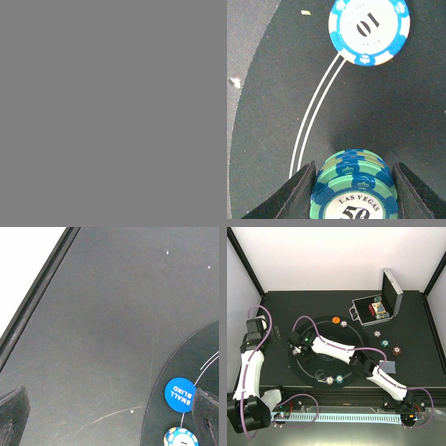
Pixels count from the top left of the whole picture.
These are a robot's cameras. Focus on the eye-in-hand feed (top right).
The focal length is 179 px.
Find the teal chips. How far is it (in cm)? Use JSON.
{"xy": [355, 194], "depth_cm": 7.5}
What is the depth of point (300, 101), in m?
0.11
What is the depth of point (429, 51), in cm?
9.8
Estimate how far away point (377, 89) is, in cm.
10.6
